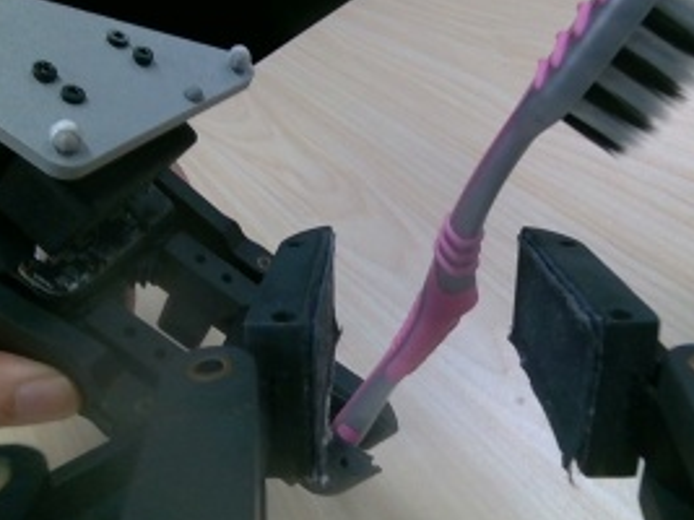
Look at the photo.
Find the distance between the spot at (183, 250) and the camera. Measure in inches. Answer in JSON.
Answer: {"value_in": 7.0}
the camera and the spot at (271, 63) less than 10 in apart? Answer in JSON.
Answer: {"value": false}
What is the depth separation between the spot at (505, 110) and the spot at (331, 19), the farther of the two? Measure in inches. Answer in JSON.
Answer: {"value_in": 6.6}
camera to the spot at (609, 42) distance pls
Measure in inches. Answer in JSON.
Answer: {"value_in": 2.9}
What distance separates the spot at (253, 92) from the camera? Measure in inches. Answer in JSON.
Answer: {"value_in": 19.0}
Depth reading at the spot at (115, 250)? Measure in inches. Answer in JSON.
Answer: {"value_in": 6.3}
